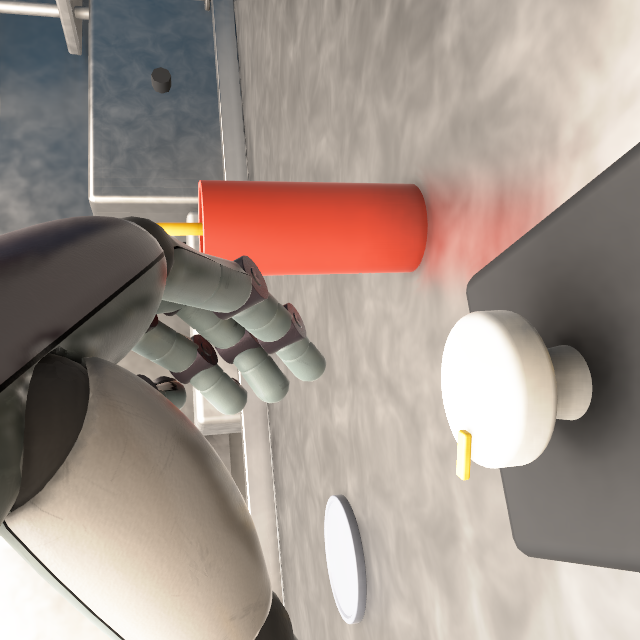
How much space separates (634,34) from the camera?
20.2cm

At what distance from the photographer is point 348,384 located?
0.559 m

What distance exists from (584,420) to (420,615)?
11.12 inches

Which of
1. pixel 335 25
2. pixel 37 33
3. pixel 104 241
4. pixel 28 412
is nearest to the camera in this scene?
pixel 28 412

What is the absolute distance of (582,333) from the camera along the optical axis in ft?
0.611

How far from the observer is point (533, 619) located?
27.5cm

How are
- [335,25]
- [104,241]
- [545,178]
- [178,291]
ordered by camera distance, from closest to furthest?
[104,241]
[178,291]
[545,178]
[335,25]

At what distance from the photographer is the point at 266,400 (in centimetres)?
22.5

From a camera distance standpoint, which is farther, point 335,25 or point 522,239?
point 335,25

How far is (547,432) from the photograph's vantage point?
167 mm

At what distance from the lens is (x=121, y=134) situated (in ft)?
5.206

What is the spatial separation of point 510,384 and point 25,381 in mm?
129

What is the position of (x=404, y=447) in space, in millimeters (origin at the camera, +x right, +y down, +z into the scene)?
(62, 93, 425)

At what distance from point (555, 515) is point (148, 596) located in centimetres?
16.4

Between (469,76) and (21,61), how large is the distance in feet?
6.876

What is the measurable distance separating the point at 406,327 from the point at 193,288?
0.924 ft

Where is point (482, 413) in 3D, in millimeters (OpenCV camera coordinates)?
(50, 29, 180)

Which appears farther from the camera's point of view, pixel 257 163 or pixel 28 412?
pixel 257 163

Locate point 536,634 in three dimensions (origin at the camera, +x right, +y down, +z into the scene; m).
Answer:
(0.101, 0.147, 0.273)

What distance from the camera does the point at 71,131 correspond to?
1.914m

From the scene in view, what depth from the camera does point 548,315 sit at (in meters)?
0.203

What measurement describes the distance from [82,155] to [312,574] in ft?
5.331

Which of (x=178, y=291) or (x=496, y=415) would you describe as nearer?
(x=178, y=291)
